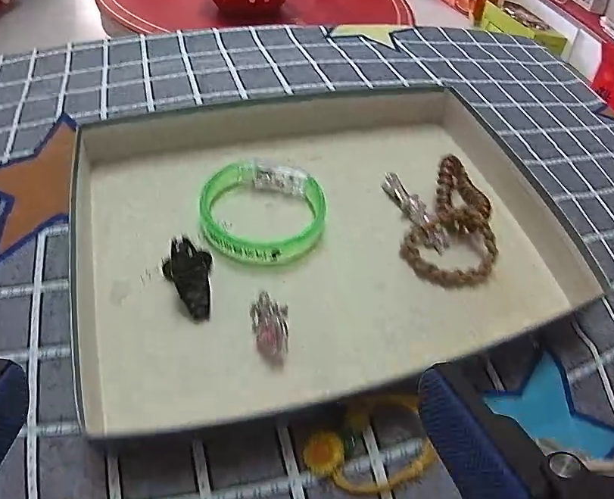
1. How far do you reckon the point at column 522, row 307 is from the point at column 418, row 247?
a) 0.167 m
b) 0.077 m
c) 0.362 m
b)
2. Estimate depth: the point at column 305, row 54.
a) 1.690 m
b) 0.859 m
c) 0.222 m
d) 0.437 m
d)
3. closer to camera: the point at column 356, row 14 or the point at column 522, row 307?
a) the point at column 356, row 14
b) the point at column 522, row 307
b)
4. The point at column 377, row 187: more than 0.1 m from the lens or not?
a) Yes
b) No
a)
5. Give the depth of the point at column 418, row 247 relative to the camera.
a) 0.903 m
b) 0.613 m
c) 0.416 m
d) 0.283 m
d)
